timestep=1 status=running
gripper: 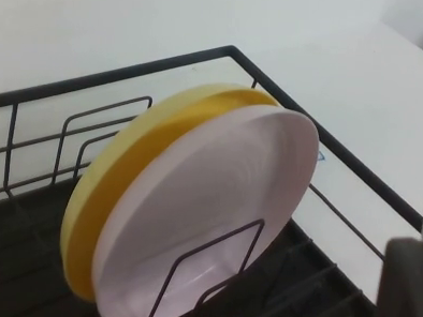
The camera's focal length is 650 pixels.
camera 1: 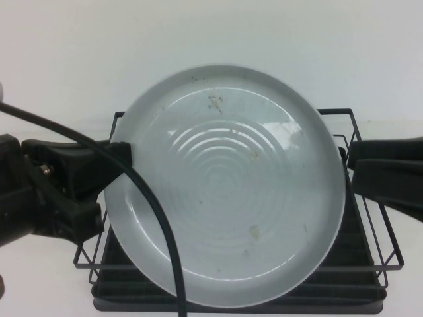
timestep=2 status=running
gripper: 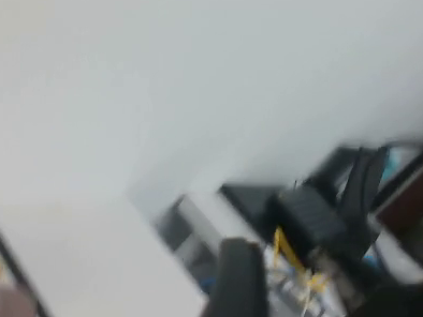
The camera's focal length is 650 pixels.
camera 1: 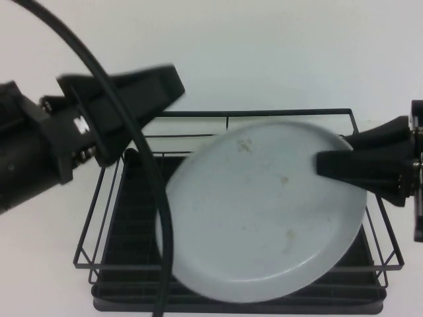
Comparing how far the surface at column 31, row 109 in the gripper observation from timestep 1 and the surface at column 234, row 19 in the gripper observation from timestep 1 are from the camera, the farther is the surface at column 234, row 19 in the gripper observation from timestep 1.
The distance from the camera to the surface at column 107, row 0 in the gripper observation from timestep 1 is 0.56 m.
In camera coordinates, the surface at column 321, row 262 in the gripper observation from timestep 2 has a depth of 0.36 m.
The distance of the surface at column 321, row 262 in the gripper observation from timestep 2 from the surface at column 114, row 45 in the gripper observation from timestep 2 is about 0.42 m.
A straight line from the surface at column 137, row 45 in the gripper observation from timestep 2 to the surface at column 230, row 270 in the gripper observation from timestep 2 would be 0.65 m long.
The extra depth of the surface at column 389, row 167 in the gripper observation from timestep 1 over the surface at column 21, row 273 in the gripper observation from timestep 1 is 0.23 m.
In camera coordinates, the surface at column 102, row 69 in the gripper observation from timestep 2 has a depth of 0.72 m.
